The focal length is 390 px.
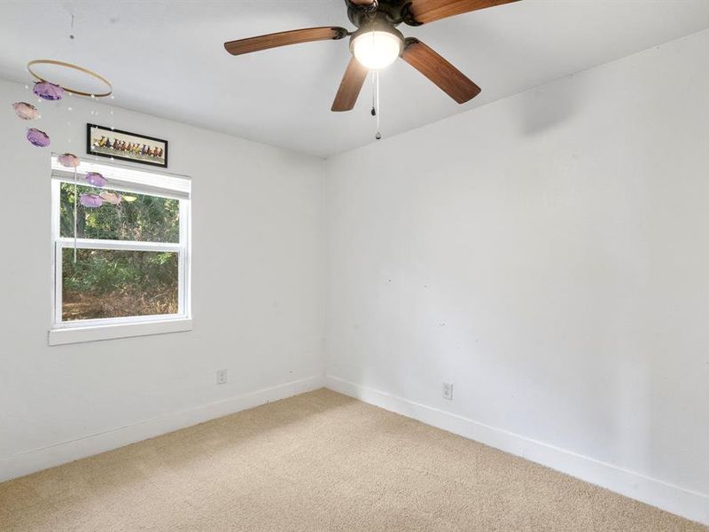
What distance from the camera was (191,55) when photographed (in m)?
2.08

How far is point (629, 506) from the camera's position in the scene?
2034 mm

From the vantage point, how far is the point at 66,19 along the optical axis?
180 centimetres

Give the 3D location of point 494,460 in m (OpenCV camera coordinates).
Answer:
(0.90, 1.25, 2.51)

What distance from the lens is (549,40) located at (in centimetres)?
197

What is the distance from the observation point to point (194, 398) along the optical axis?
3.13 m

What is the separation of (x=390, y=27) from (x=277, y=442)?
102 inches

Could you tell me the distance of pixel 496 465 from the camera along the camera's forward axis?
2.46 m

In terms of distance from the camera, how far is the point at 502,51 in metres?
2.07

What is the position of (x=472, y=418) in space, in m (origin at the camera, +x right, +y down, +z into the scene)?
(0.85, 1.10, 2.82)

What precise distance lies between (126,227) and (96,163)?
18.6 inches

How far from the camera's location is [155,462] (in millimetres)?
2516

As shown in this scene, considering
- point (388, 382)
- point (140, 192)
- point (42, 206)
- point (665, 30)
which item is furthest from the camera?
point (388, 382)

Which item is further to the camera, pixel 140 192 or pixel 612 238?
pixel 140 192

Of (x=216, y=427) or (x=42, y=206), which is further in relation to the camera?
(x=216, y=427)

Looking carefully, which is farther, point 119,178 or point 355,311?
point 355,311

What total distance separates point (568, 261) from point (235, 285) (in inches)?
100

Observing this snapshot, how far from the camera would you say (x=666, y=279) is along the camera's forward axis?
6.65 feet

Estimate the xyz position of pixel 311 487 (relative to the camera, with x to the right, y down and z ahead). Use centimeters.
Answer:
(-24, 126, 223)

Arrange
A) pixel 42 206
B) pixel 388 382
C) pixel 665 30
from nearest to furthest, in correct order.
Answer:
1. pixel 665 30
2. pixel 42 206
3. pixel 388 382

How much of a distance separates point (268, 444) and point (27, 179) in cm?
228

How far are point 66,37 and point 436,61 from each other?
1.81 meters

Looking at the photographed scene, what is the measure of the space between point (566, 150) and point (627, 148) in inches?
12.6
